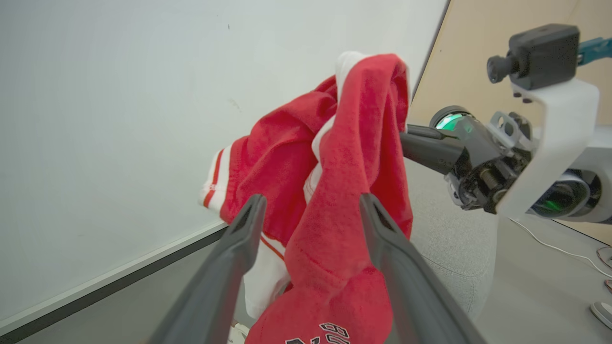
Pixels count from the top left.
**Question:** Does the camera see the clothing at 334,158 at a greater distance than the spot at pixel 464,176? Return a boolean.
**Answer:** false

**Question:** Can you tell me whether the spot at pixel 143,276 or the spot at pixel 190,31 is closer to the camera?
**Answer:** spot at pixel 190,31

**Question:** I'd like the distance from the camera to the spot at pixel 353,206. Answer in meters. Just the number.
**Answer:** 0.118

